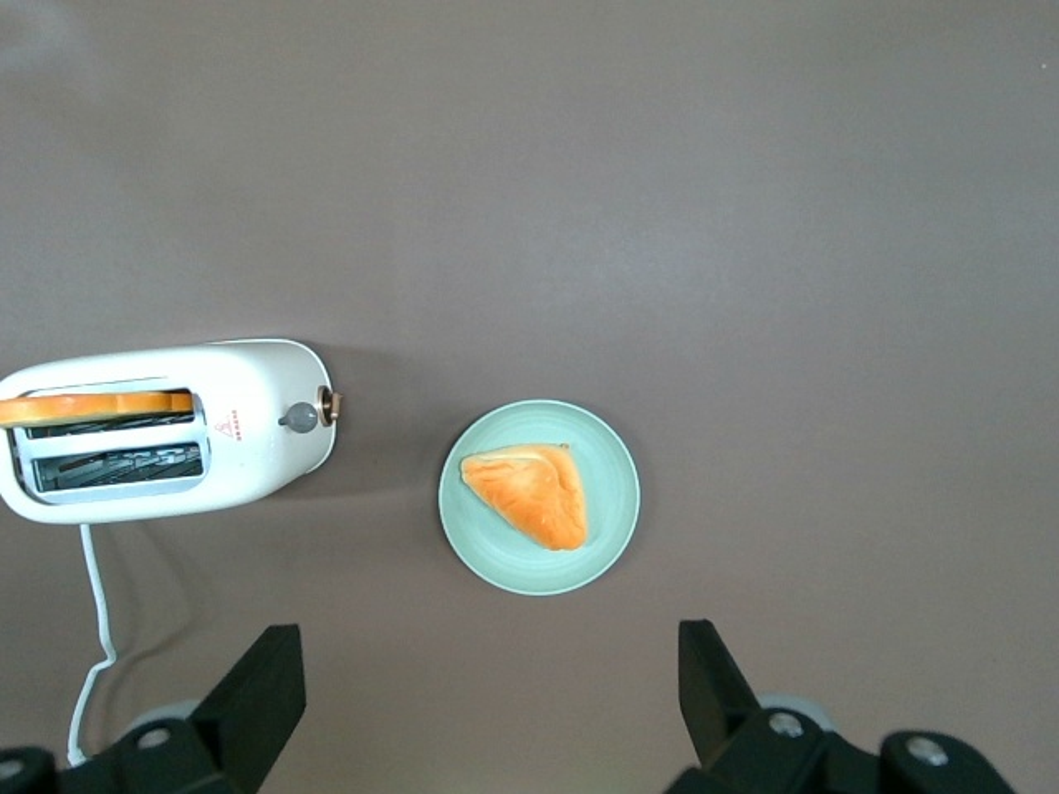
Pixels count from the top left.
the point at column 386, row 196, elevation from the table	0.000m.
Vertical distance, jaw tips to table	0.495m.
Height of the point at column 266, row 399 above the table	0.153m.
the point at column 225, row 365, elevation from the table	0.157m.
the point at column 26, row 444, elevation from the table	0.156m.
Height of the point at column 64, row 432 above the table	0.153m.
